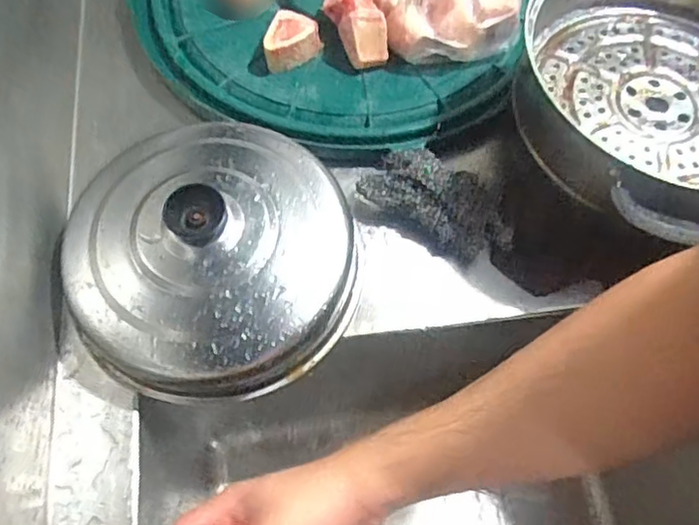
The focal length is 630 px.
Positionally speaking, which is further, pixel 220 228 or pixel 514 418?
pixel 220 228

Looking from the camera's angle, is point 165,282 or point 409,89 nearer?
point 165,282

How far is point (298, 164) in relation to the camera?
1.684 ft

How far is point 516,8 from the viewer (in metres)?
0.58

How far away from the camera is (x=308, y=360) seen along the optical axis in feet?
1.59

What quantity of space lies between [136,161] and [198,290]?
0.411ft

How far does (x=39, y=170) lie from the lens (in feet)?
1.81

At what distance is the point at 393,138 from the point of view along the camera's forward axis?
57.1 centimetres

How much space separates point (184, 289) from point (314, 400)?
0.987 feet

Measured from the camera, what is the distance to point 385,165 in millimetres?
539

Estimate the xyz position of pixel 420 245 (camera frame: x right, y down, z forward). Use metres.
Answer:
(0.062, -0.015, 0.545)

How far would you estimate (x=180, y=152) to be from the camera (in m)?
0.50

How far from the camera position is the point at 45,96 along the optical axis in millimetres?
607

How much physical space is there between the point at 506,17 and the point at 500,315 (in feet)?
0.91

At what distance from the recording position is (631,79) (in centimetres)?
52.4

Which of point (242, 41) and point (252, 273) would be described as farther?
point (242, 41)

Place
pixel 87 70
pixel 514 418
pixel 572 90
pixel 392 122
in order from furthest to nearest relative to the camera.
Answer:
pixel 87 70, pixel 392 122, pixel 572 90, pixel 514 418

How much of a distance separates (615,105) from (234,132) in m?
0.31

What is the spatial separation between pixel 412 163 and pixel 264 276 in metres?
0.16

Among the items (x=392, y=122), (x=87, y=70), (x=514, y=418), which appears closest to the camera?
(x=514, y=418)

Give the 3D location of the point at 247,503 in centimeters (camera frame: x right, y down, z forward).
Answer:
(-6.2, 14.7, 38.3)

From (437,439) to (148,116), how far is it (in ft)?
1.42

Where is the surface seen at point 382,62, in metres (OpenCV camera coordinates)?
(0.032, -0.193, 0.607)
